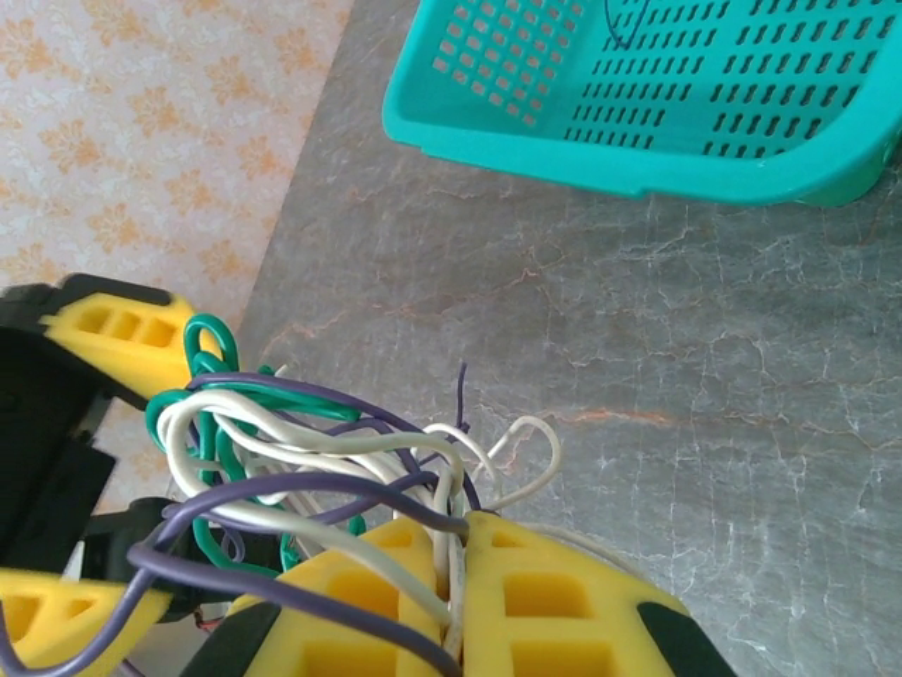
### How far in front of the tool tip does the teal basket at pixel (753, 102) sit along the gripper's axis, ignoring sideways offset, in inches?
8.6

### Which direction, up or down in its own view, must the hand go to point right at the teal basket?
up

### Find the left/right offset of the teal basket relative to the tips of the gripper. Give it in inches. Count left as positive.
-5.6

